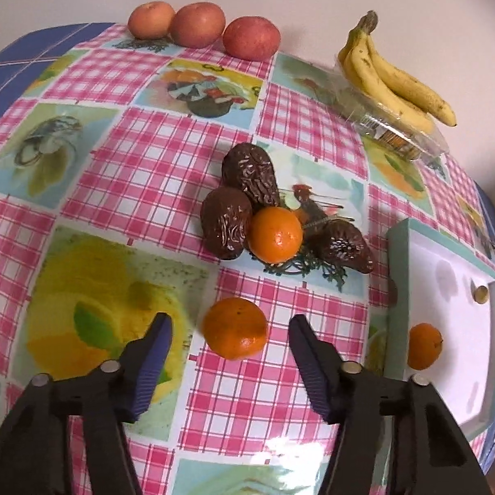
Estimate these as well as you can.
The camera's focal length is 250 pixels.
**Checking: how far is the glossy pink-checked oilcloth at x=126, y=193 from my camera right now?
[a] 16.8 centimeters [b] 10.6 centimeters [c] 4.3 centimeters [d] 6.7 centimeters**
a

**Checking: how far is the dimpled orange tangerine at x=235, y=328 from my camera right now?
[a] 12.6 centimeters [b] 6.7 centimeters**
a

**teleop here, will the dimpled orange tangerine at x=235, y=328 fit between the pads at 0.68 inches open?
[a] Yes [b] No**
b

